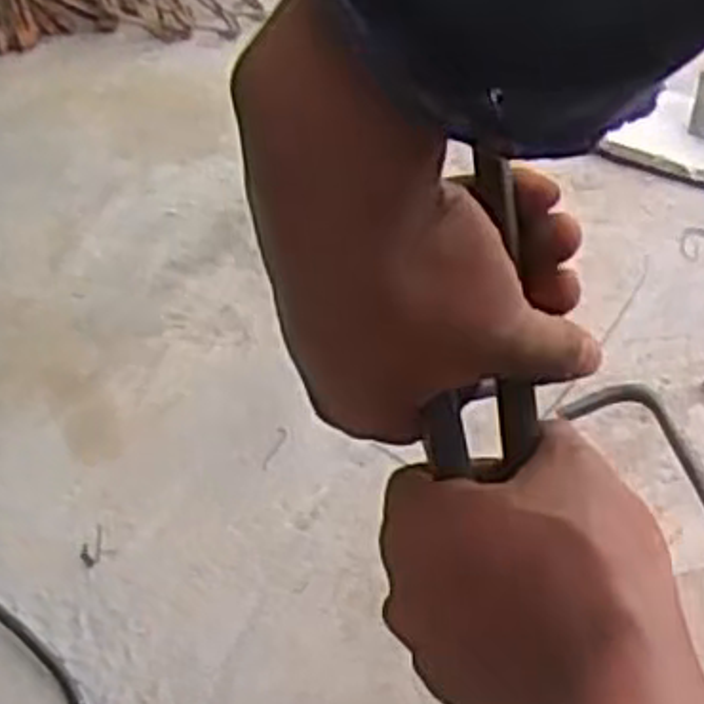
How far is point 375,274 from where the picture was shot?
1.130ft

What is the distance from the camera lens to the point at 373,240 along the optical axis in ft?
1.109

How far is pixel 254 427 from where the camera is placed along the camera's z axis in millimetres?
724

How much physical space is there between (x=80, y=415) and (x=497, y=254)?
1.407ft

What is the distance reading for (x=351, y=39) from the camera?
0.310 metres

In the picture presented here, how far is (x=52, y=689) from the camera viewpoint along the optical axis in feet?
1.859

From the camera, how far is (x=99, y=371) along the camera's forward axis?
775 mm

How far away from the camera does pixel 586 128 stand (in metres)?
0.322

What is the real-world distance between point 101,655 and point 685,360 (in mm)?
417

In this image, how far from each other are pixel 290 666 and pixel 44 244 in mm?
455

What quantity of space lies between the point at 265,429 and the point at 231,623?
5.90 inches

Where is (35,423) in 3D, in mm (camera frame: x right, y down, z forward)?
(-187, 44, 742)

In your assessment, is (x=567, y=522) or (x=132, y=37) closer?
(x=567, y=522)

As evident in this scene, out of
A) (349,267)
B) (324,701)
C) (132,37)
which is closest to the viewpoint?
(349,267)

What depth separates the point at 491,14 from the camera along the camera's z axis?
0.967ft

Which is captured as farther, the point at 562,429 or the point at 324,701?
the point at 324,701

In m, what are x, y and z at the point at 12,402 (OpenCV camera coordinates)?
(-0.205, 0.032, 0.762)

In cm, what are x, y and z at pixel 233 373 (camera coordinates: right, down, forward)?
(-7.3, 1.5, 76.9)

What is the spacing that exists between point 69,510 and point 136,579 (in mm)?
66

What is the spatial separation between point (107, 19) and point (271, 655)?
0.815 meters

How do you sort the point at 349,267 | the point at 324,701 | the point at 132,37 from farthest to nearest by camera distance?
the point at 132,37, the point at 324,701, the point at 349,267

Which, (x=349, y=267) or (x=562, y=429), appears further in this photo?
(x=562, y=429)

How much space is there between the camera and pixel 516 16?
0.293 metres
